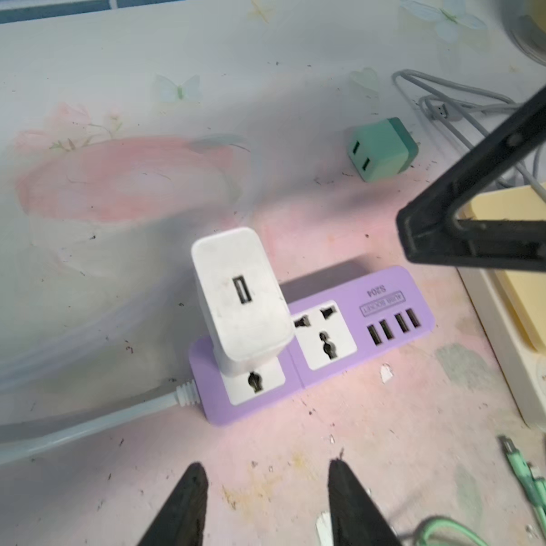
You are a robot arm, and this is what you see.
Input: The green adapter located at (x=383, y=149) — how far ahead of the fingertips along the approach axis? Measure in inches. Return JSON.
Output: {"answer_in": 8.5}
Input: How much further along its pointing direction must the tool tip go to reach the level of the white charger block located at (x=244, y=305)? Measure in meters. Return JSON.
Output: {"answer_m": 0.053}
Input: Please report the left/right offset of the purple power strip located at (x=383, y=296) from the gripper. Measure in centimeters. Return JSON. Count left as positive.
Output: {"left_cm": -7.9}
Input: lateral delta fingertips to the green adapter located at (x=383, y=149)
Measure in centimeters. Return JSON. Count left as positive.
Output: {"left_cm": -9.8}
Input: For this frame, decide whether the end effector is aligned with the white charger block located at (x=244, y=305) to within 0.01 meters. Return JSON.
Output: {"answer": false}
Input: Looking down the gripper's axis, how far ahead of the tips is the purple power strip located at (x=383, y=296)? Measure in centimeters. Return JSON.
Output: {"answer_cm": 12.0}
